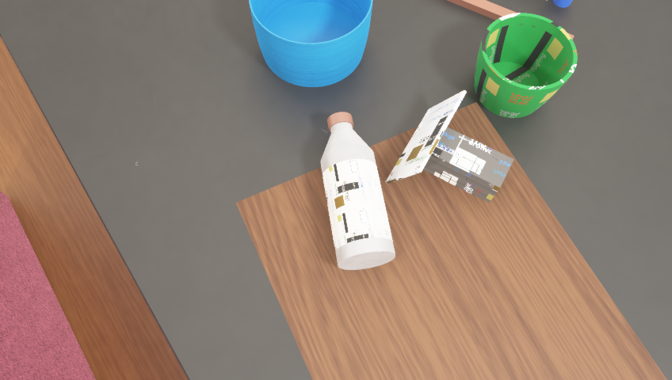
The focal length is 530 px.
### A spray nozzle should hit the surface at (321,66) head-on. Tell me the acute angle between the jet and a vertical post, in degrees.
88 degrees

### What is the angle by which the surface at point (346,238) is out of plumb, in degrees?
52 degrees

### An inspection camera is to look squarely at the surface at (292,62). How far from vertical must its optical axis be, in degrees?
88 degrees

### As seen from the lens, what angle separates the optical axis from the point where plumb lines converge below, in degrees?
24 degrees

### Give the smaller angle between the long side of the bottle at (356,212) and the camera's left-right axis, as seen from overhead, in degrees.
81 degrees

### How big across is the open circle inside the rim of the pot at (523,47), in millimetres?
103 mm

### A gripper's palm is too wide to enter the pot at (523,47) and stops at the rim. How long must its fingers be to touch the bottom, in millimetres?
76 mm

